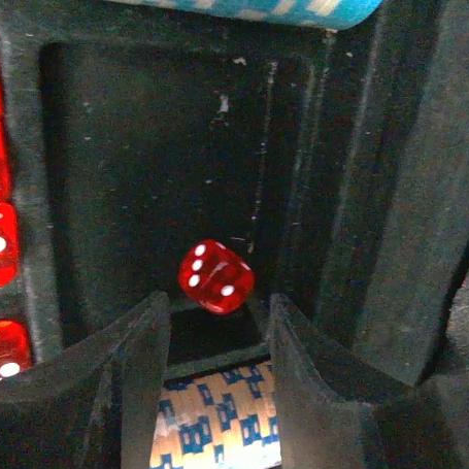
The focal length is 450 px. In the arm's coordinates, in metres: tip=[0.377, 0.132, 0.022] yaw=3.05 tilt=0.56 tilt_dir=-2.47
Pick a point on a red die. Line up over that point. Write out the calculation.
Red die: at (215, 277)
Spot straight below the gripper: (217, 301)
Offset right in the image: about 0.000 m
Offset up in the image: about 0.010 m
Image right, in the arm's axes = (cos(yaw), sin(yaw)) = (cos(3.05), sin(3.05)) = (-0.996, 0.091)
Image up, in the arm's axes = (-sin(yaw), cos(yaw)) = (-0.091, -0.996)
Move = offset right * image right + offset up * image up = 0.000 * (-0.996, 0.091) + 0.010 * (-0.091, -0.996) = (-0.001, -0.010) m
New position = tip + move = (0.377, 0.132) + (-0.001, -0.010) = (0.376, 0.122) m
Distance to move = sqrt((-0.001)^2 + (-0.010)^2) = 0.010 m
Lined up already (within 0.02 m)? 0.010 < 0.02, so yes
